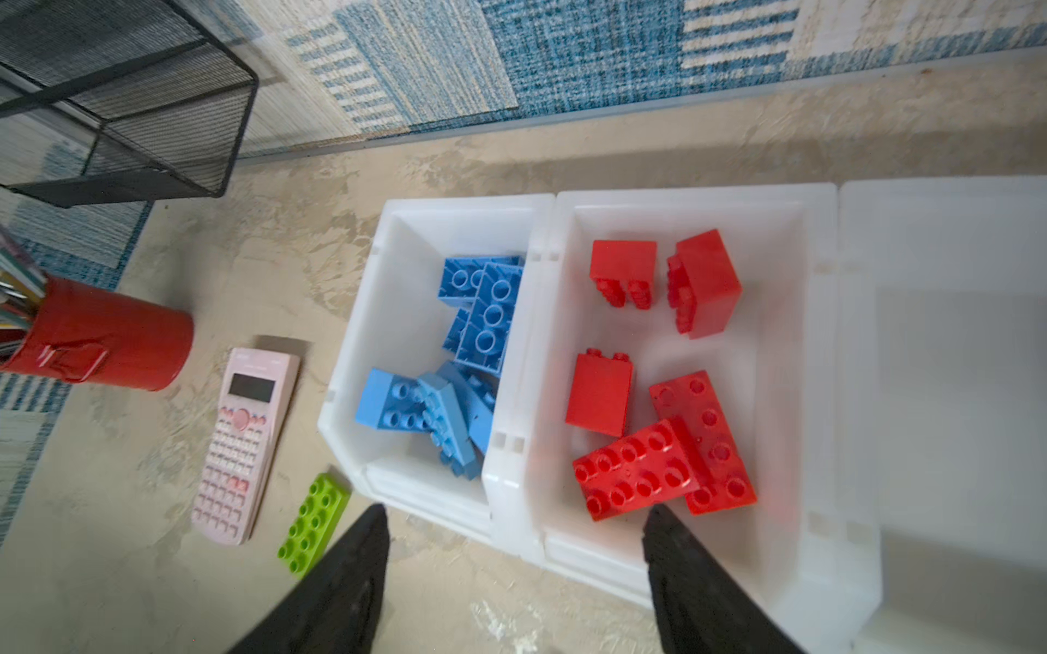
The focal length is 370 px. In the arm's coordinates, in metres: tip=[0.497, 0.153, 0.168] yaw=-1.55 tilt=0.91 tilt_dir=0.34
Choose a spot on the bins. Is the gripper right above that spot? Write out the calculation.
Bins: pixel (821, 350)
Where the gripper would land: (595, 504)
Gap right in the picture ≈ 0.097 m
Gap up in the picture ≈ 0.053 m
Picture right, in the arm's axes = (cos(yaw), sin(yaw)) = (cos(-1.55), sin(-1.55)) = (0.021, -1.000)
Picture up, in the arm's axes = (-sin(yaw), cos(yaw)) = (1.000, 0.021)
Move = gap right × picture right + gap up × picture up = 0.097 × (0.021, -1.000) + 0.053 × (1.000, 0.021) = (0.055, -0.096) m
New position = tip + move = (0.497, 0.153) + (0.055, -0.096) = (0.552, 0.057) m
Distance to move = √(0.055² + (-0.096)²) = 0.111 m
Lined up (within 0.02 m)? 0.111 ≥ 0.02, so no
